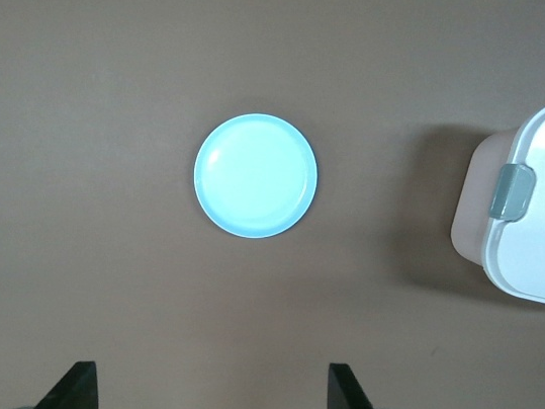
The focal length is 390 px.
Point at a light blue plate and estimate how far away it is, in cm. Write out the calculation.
Position in the image: (255, 179)
Endpoints: (255, 114), (255, 237)
Size in the image = 237 - 114 = 123 px
Physical size ≈ 18.5 cm
Depth = focal length · physical size / size in the image = 390 · 18.5 / 123 = 58.7 cm
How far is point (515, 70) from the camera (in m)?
0.577
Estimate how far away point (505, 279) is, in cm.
47.0
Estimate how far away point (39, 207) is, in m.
0.629
